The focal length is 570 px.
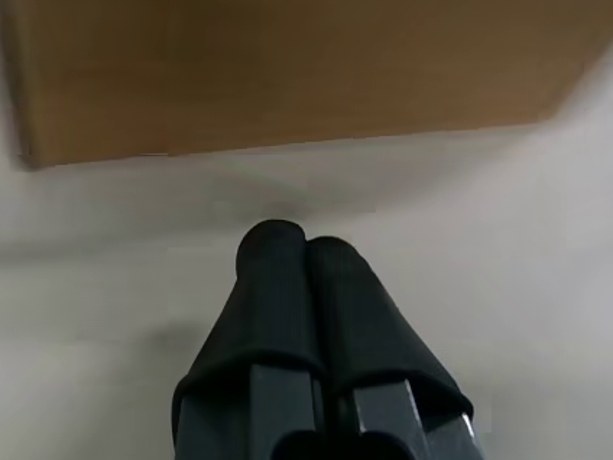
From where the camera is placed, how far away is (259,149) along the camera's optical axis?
132 mm

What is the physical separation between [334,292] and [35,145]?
0.248 feet

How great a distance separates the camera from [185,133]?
12.2cm

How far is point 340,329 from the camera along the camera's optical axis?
7.0cm

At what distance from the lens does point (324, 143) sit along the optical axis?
0.138 meters

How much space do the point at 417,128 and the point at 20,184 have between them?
97 mm

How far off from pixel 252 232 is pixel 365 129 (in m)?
0.058

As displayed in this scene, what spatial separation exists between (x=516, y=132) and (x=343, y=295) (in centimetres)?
11.1

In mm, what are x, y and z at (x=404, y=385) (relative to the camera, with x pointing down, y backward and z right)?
(17, -65, 11)

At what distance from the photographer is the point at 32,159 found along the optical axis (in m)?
0.118

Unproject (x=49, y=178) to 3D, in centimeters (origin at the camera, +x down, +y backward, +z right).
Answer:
(-1.1, -11.8, -5.5)

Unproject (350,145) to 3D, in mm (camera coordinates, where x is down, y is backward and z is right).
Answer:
(-21, -141, 10)

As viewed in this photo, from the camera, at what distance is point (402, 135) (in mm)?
149

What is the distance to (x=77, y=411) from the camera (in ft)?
0.316

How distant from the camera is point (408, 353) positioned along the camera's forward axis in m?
0.067

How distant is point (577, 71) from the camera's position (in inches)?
6.12
